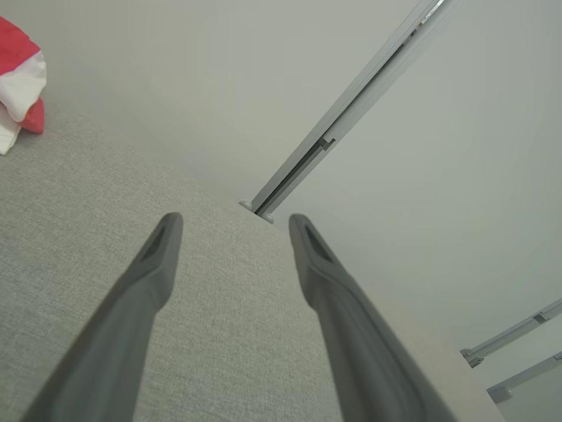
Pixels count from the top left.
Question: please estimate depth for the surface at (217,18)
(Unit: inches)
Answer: The camera is separated from the surface at (217,18) by 21.6 inches.

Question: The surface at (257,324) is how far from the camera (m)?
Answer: The range from the camera to the surface at (257,324) is 0.280 metres.

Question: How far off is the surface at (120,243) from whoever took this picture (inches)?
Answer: The camera is separated from the surface at (120,243) by 9.3 inches.

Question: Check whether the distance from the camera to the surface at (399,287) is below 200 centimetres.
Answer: Yes.

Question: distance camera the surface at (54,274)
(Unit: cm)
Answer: The range from the camera to the surface at (54,274) is 18.1 centimetres.

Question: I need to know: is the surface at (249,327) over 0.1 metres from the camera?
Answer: Yes.

